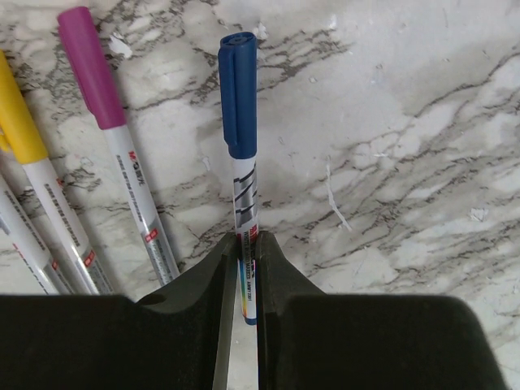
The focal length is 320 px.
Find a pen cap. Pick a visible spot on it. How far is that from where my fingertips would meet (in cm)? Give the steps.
Where the fingertips would meet: pixel (247, 239), depth ≈ 14.9 cm
Pen cap: pixel (78, 34), depth ≈ 11.1 cm
Ahead = object depth − fingertip depth = 11.1 − 14.9 = -3.8 cm
Right of the fingertips ≈ -5.8 cm
Down from the fingertips ≈ -7.7 cm
Total distance = √(ahead² + right² + down²) = √((-3.8)² + (-5.8)² + (-7.7)²) = 10.4 cm
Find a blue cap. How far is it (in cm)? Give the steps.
Position in the image: (237, 53)
Edges: (237, 33), (237, 158)
Apparent size = 158 − 33 = 125 px
Real size ≈ 4.4 cm
Distance = focal length × real size ÷ apparent size = 320 × 4.4 ÷ 125 = 11.3 cm
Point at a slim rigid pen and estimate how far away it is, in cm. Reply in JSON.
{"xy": [20, 138], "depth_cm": 12.2}
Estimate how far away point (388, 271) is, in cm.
18.0
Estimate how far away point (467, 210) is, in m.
0.17
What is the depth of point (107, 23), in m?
0.12
